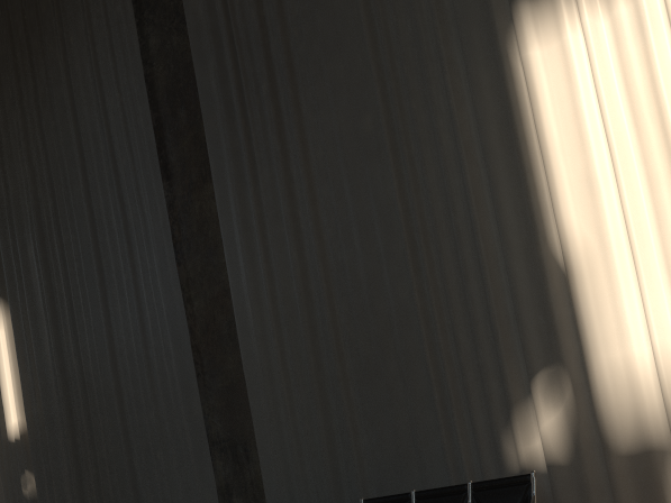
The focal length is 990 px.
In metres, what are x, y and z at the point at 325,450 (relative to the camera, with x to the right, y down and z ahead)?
(-0.10, 1.92, 9.40)

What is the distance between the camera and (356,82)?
30.4ft

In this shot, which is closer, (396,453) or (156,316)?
(396,453)

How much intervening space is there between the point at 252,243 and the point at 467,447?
3438 mm

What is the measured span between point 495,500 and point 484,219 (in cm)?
236

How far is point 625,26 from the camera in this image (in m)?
7.25

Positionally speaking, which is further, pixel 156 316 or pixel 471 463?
pixel 156 316

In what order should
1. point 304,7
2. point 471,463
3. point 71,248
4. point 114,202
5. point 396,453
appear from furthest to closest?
point 71,248 > point 114,202 > point 304,7 > point 396,453 > point 471,463

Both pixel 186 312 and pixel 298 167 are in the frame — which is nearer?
pixel 298 167

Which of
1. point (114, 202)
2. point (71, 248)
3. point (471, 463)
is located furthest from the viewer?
point (71, 248)

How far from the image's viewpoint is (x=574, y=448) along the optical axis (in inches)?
291

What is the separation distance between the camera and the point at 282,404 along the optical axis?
10074 mm

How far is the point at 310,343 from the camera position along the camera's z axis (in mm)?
9611

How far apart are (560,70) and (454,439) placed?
315 cm

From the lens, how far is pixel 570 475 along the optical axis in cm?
745

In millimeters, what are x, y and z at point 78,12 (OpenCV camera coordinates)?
(-3216, -2964, 12978)

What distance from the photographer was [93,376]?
12.6m

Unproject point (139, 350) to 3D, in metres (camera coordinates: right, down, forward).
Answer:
(-2.34, 1.20, 11.88)

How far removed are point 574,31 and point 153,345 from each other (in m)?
6.29

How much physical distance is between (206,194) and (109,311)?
7.52ft

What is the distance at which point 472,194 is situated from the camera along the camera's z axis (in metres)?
8.18

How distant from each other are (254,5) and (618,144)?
179 inches

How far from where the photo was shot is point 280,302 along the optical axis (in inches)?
396
